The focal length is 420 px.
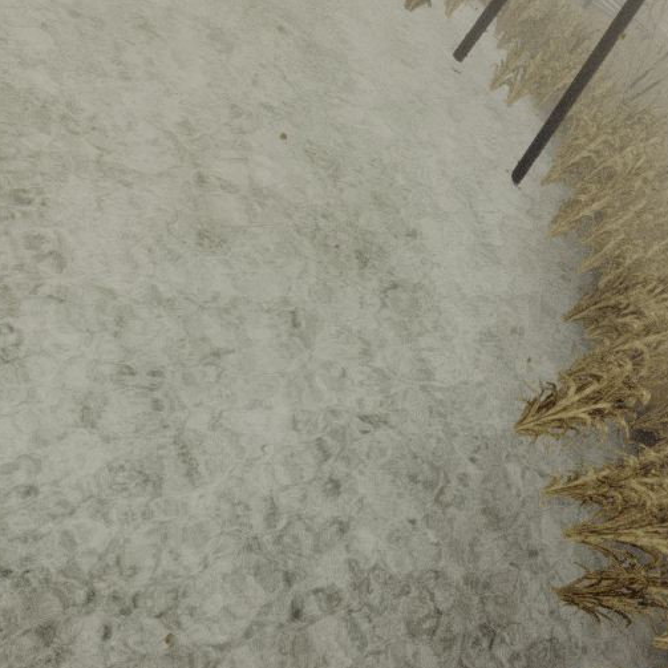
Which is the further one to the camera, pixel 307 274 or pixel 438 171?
pixel 438 171

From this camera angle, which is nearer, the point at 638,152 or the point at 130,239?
the point at 130,239

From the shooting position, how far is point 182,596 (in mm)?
3732

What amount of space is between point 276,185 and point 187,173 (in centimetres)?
123

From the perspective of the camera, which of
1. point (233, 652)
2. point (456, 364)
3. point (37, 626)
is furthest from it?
point (456, 364)

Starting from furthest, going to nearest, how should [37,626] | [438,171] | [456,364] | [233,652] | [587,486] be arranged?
[438,171] → [456,364] → [587,486] → [233,652] → [37,626]

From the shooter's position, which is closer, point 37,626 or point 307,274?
point 37,626

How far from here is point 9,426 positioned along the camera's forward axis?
12.7 ft

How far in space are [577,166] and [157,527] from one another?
10.7 meters

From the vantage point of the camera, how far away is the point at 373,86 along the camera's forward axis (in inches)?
348

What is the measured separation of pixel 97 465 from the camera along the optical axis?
157 inches

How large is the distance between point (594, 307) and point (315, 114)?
6.01m

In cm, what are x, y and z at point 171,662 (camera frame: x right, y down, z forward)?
(-133, 273, 350)

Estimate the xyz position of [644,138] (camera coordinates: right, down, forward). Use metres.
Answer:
(7.70, -4.81, 10.18)

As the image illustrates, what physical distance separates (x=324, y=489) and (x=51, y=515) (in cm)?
246

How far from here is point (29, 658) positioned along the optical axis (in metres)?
3.23

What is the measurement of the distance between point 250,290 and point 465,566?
14.1 feet

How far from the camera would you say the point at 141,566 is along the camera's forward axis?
12.3 ft

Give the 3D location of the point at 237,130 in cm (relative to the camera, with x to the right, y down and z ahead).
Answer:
(-141, -301, 670)

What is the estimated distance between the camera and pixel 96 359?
441 cm

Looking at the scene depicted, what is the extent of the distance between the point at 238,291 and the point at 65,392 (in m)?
2.10

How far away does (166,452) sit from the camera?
424 cm

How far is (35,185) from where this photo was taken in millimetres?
5034
